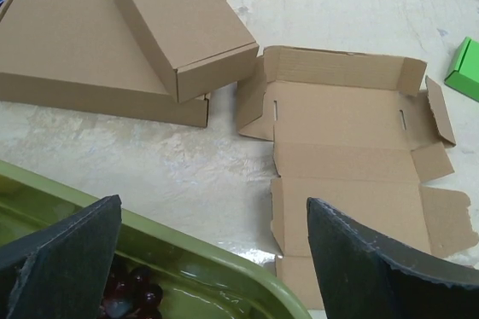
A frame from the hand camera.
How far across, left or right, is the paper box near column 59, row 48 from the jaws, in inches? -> left 7.2 in
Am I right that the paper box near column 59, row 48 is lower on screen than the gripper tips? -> no
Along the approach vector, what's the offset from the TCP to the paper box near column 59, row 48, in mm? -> 254 mm
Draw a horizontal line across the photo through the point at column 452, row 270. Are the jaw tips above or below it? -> above
